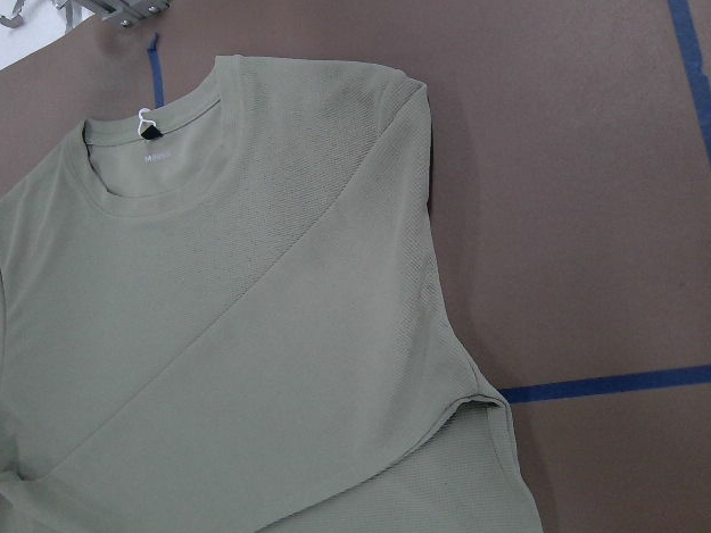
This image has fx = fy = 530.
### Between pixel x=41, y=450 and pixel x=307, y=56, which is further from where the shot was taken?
Pixel x=41, y=450.

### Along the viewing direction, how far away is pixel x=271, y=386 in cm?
40.5 cm.

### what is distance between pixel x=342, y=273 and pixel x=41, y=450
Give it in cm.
35.6 cm.

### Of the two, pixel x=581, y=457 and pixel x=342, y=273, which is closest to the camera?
Pixel x=581, y=457.

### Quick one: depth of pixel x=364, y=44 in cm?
39.8 cm.

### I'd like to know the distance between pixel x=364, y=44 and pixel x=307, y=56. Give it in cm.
4.9 cm.

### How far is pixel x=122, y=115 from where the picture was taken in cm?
49.3 cm.

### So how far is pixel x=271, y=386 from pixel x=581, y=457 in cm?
22.1 cm.

